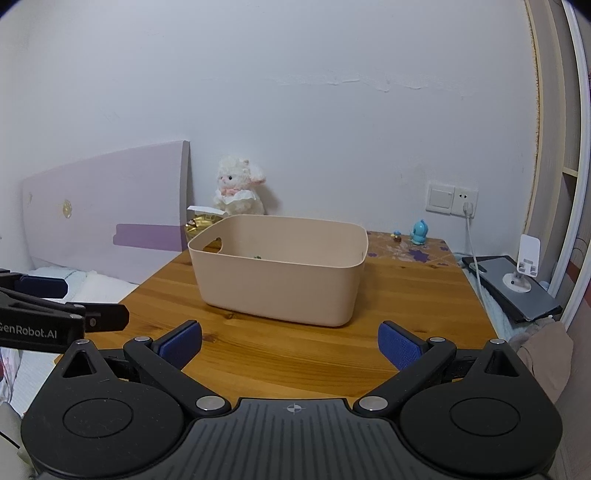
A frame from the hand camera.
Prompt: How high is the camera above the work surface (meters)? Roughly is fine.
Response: 0.30 m

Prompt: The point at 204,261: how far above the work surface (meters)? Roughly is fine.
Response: 0.10 m

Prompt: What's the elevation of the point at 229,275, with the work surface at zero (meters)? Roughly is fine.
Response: 0.09 m

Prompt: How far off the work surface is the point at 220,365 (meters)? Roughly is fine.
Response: 0.00 m

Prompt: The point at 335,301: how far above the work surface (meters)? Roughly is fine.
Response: 0.07 m

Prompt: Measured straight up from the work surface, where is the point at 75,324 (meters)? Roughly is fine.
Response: 0.22 m

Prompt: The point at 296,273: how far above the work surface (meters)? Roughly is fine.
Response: 0.11 m

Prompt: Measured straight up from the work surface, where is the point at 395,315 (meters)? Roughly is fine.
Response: 0.00 m

